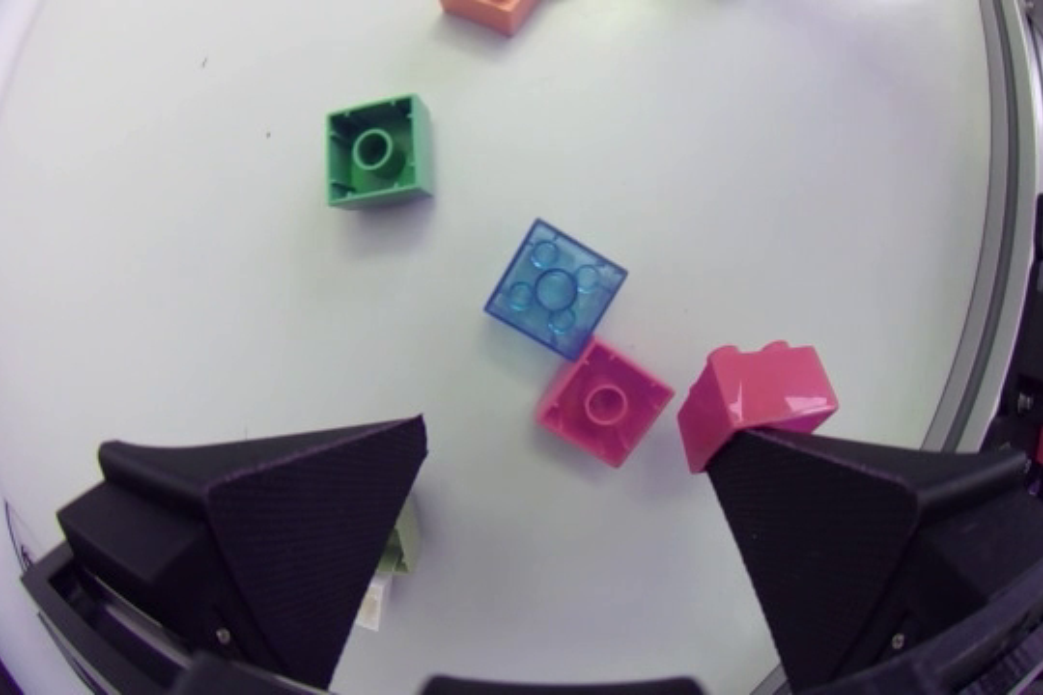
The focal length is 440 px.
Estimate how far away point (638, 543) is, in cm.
16.2
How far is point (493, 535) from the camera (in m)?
0.159
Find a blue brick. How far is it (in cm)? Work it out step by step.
Location: (561, 282)
Opposite edges: (509, 263), (601, 317)
Size in the image = √((601 − 509)² + (317 − 263)²) = 107 px
Actual size ≈ 3.1 cm
Depth = focal length × actual size ÷ size in the image = 440 × 3.1 ÷ 107 = 12.7 cm
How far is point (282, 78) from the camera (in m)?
0.133
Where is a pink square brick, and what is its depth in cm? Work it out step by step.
Location: (603, 402)
Opposite edges: (575, 443), (631, 362)
Size in the image = √((631 − 575)² + (443 − 362)²) = 98 px
Actual size ≈ 3.1 cm
Depth = focal length × actual size ÷ size in the image = 440 × 3.1 ÷ 98 = 13.9 cm
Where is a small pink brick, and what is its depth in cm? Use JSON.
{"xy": [761, 389], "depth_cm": 9.1}
